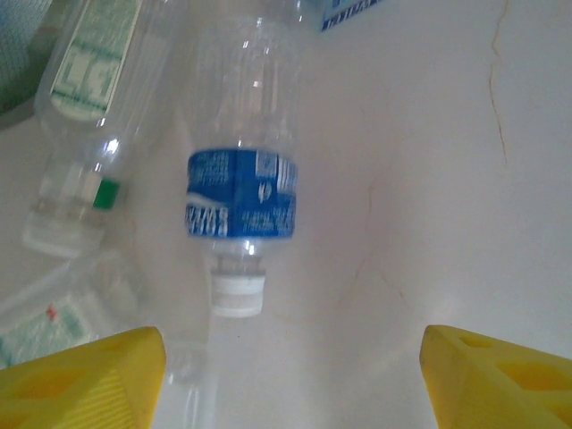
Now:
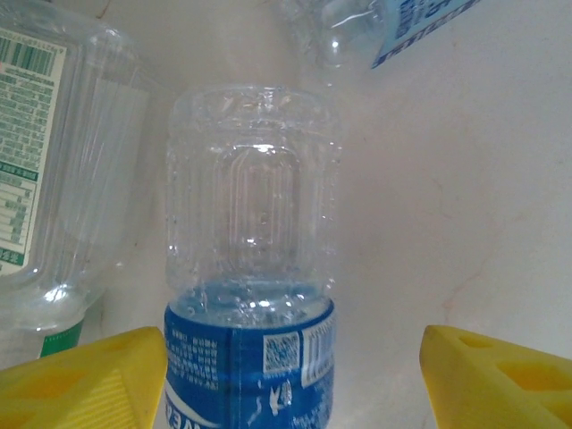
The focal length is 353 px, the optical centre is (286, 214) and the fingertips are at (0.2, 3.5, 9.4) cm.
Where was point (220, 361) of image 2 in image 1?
[230, 163]
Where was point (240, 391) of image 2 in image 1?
[241, 183]
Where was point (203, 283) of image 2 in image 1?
[222, 124]
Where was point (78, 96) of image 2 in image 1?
[149, 17]
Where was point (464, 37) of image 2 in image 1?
[376, 21]
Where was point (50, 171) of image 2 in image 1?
[129, 57]
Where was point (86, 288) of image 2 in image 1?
[131, 151]
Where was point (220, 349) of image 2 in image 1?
[230, 156]
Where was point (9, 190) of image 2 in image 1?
[102, 65]
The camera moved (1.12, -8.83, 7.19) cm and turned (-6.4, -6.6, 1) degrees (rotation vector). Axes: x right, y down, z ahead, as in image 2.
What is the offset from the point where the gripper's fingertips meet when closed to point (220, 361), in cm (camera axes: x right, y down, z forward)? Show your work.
Same point in image 1: (230, 163)
Lens distortion: small
Corrected for the turn = (230, 163) rotated by (6.4, 6.6, -1) degrees = (269, 123)
Shift in y = 123 - 361 = -238 px
Pixels from centre = 123 - 214 = -91 px
Depth = (focal length · move down - pixels from centre · move ahead) / shift = (353 · (-8.83) - (-91) · 7.19) / (-238) = (-3116.99 - (-654.29)) / (-238) = -2462.7 / (-238) = 10.3 cm
Right of the camera = (x - centre x) · depth / focal length = (220 - 286) · 10.3 / 353 = -1.9 cm
Down from the camera = (y - centre y) · depth / focal length = (361 - 214) · 10.3 / 353 = 4.3 cm
Offset = (right, down, depth) - fingertips = (-1.9, 4.3, 10.3) - (0.2, 3.5, 9.4) = (-2.1, 0.8, 0.9) cm
Between the fingers? maybe
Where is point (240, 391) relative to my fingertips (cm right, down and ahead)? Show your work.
Same point in image 1: (241, 183)
Lens distortion: small
Corrected for the turn = (241, 183) rotated by (6.4, 6.6, -1) degrees = (281, 144)
Shift in y = 144 - 391 = -247 px
Pixels from centre = 144 - 214 = -70 px
Depth = (focal length · move down - pixels from centre · move ahead) / shift = (353 · (-8.83) - (-70) · 7.19) / (-247) = (-3116.99 - (-503.3)) / (-247) = -2613.69 / (-247) = 10.6 cm
Right of the camera = (x - centre x) · depth / focal length = (240 - 286) · 10.6 / 353 = -1.4 cm
Down from the camera = (y - centre y) · depth / focal length = (391 - 214) · 10.6 / 353 = 5.3 cm
Offset = (right, down, depth) - fingertips = (-1.4, 5.3, 10.6) - (0.2, 3.5, 9.4) = (-1.6, 1.8, 1.2) cm
Between the fingers? no
